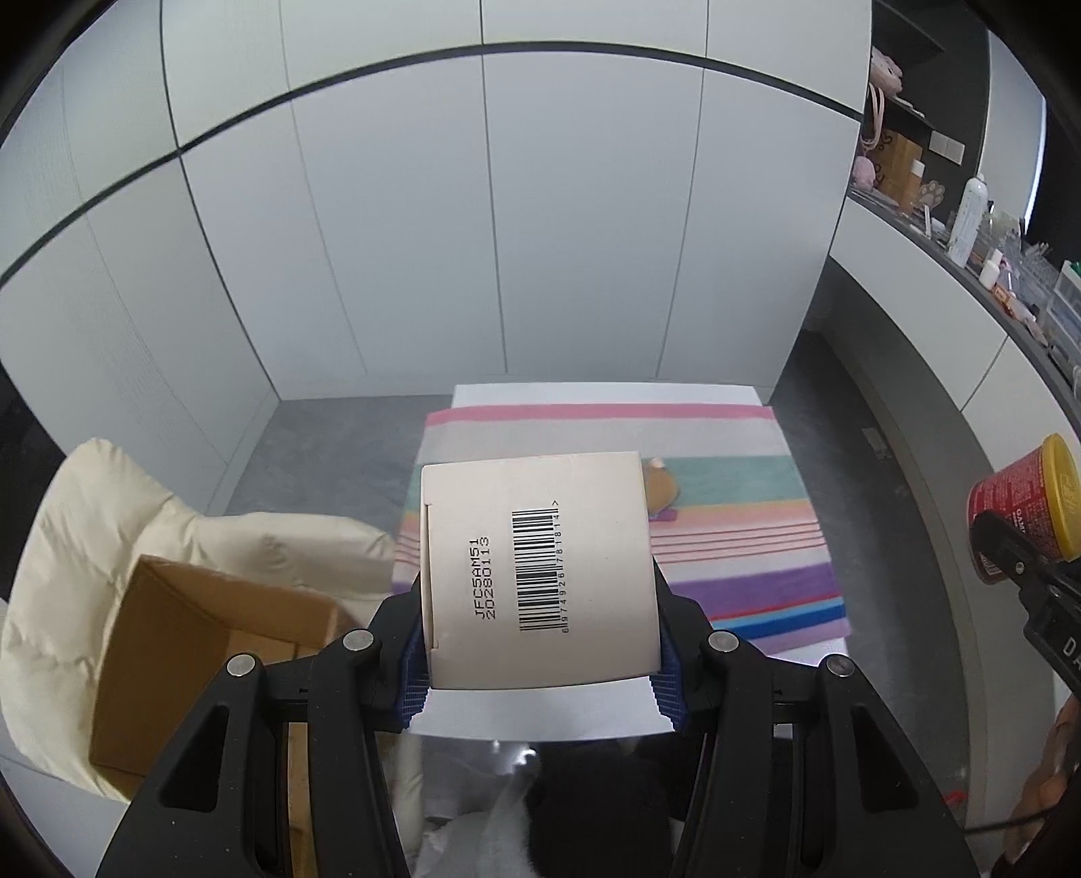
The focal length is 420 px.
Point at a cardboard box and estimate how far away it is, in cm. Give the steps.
Location: (538, 592)
Opposite edges: (420, 580), (652, 564)
Size in pixels = √((652 − 420)² + (580 − 564)²) = 233 px
Real size ≈ 5.2 cm
Distance = focal length × real size ÷ size in pixels = 420 × 5.2 ÷ 233 = 9.4 cm
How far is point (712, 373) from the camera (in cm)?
123.0
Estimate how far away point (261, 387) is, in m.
1.256
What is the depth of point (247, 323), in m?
1.097
